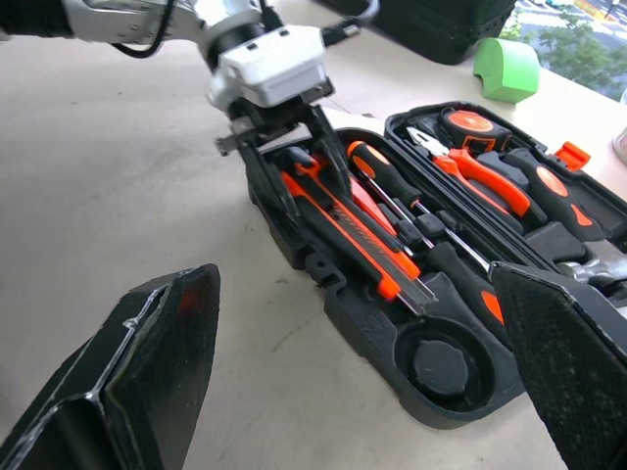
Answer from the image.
Give the 3D distance separating the spot at <66, 250> and the spot at <587, 450>. [cm] -> 28 centimeters.
Along the viewing direction, how far away is the spot at <467, 113>? [cm] -> 37 centimeters.
Does the gap between the lens and the spot at <587, 450> exceed 5 centimeters? (Y/N) -> Y.
What distance is the spot at <294, 260> from the camera at? [cm] -> 25 centimeters.
How far away does the spot at <428, 347> sit from the point where this was shot? [cm] -> 22 centimeters.
Let me know the depth of the spot at <66, 250>. [cm] -> 25 centimeters.
How far would I have to move to get from the spot at <428, 347> to the spot at <471, 282> in a straight line? [cm] -> 5 centimeters.
